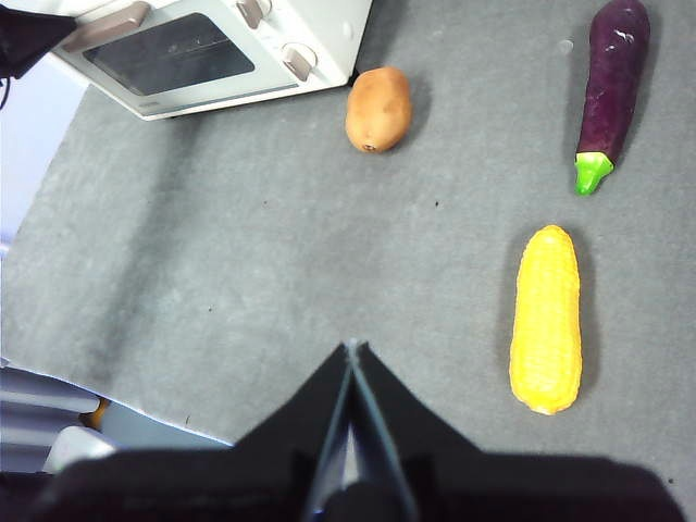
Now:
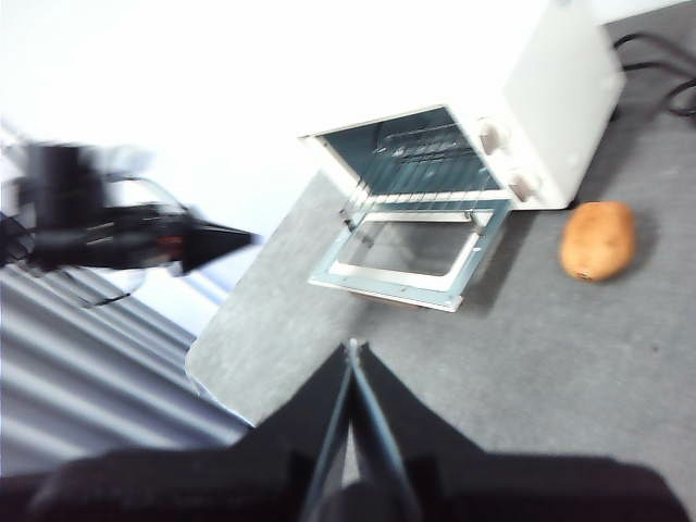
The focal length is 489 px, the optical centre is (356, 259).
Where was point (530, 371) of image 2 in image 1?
[335, 250]
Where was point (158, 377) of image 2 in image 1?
out of view
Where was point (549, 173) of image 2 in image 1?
[322, 44]
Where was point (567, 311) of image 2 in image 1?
[361, 186]
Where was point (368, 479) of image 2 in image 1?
on the gripper
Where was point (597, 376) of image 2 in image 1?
[392, 240]
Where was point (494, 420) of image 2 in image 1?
[309, 305]
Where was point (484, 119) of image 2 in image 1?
out of view
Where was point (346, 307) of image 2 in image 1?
[148, 230]
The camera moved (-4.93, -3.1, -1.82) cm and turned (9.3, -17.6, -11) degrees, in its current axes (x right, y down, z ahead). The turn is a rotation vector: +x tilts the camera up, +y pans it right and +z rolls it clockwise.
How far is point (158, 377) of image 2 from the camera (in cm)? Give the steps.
Match in image 1: out of view, so can't triangulate
Estimated depth ≈ 157.4 cm
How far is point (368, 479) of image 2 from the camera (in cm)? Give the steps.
Match in image 1: it moves with the camera, so can't triangulate
Estimated depth ≈ 10.2 cm
